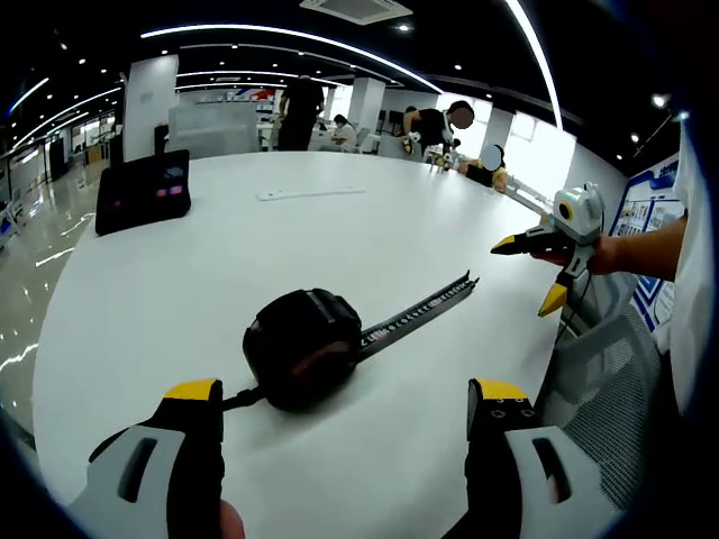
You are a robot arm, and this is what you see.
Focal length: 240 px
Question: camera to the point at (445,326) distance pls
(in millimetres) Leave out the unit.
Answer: 283

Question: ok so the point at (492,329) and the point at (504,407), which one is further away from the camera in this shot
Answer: point at (492,329)

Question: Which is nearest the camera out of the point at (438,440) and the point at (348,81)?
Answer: point at (438,440)

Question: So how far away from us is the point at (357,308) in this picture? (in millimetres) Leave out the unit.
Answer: 283

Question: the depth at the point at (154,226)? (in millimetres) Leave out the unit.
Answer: 337

